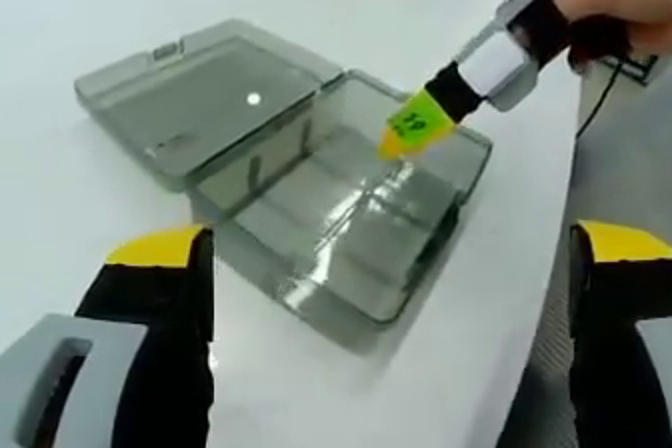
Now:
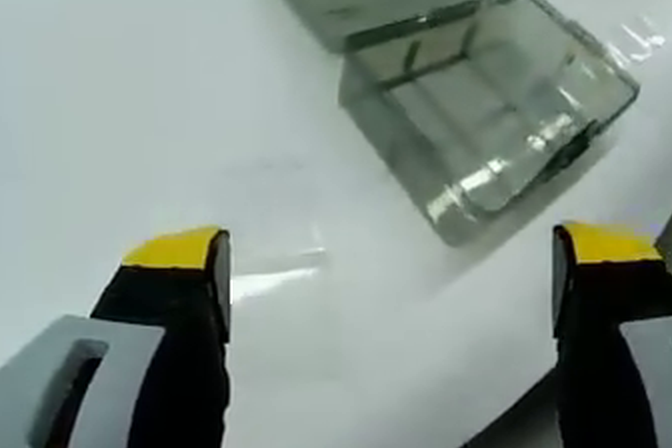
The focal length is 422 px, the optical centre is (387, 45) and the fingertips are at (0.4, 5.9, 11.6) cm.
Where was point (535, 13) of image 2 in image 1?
[368, 93]
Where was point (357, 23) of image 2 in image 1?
[192, 151]
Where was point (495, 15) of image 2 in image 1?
[327, 104]
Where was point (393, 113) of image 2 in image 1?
[252, 237]
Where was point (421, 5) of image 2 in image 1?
[255, 117]
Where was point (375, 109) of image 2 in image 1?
[234, 240]
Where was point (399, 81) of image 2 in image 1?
[247, 200]
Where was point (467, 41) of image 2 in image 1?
[304, 137]
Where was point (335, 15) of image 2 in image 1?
[167, 146]
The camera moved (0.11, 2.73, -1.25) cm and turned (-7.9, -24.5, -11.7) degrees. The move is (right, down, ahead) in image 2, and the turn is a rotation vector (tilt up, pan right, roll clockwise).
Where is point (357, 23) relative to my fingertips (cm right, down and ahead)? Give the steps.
In image 1: (192, 151)
Lens distortion: too large to triangulate
Depth by eye ≈ 25.8 cm
Right of the camera = (x − centre x) × depth ÷ focal length = (357 − 387) × 25.8 ÷ 422 = -1.8 cm
Down from the camera = (y − centre y) × depth ÷ focal length = (23 − 45) × 25.8 ÷ 422 = -1.3 cm
From the fingertips = (right, down, depth) − fingertips = (-1.8, -1.3, 25.8) − (0.4, 5.9, 11.6) = (-2.2, -7.2, 14.2) cm
If I closed now, would that point be between the fingertips? no
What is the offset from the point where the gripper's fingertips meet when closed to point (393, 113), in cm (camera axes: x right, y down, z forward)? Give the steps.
In image 1: (252, 237)
Lens distortion: too large to triangulate
Depth by eye ≈ 19.4 cm
Right of the camera = (x − centre x) × depth ÷ focal length = (393 − 387) × 19.4 ÷ 422 = 0.3 cm
Down from the camera = (y − centre y) × depth ÷ focal length = (113 − 45) × 19.4 ÷ 422 = 3.1 cm
From the fingertips = (right, down, depth) − fingertips = (0.3, 3.1, 19.4) − (0.4, 5.9, 11.6) = (-0.1, -2.8, 7.8) cm
If I closed now, would that point be between the fingertips? no
